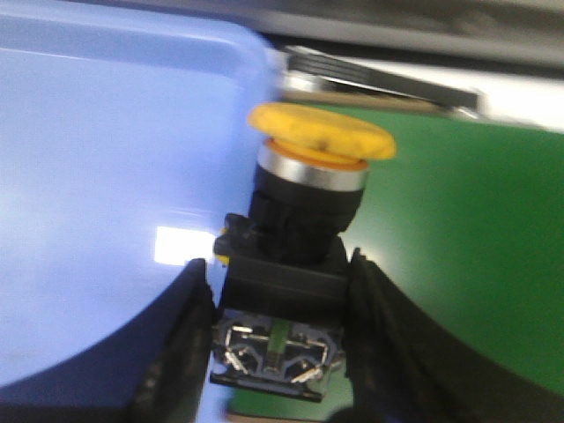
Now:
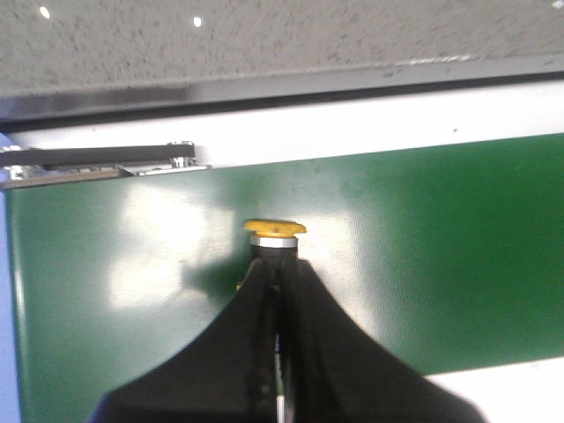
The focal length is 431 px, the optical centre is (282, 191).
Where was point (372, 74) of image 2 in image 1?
out of view
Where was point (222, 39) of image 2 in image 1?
out of view
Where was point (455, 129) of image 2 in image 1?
out of view
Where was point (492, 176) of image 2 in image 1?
out of view
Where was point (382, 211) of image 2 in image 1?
out of view
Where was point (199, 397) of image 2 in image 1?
on the gripper
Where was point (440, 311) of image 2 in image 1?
out of view
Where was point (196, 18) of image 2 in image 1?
out of view
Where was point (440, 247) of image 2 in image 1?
out of view
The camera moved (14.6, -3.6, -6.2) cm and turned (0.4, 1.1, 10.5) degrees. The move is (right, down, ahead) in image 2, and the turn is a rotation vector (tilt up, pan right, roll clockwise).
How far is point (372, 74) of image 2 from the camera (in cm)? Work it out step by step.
Match in image 1: out of view, so can't triangulate
Depth: about 27.4 cm
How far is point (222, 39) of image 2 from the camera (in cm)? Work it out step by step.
Match in image 1: out of view, so can't triangulate
Depth: about 26.4 cm
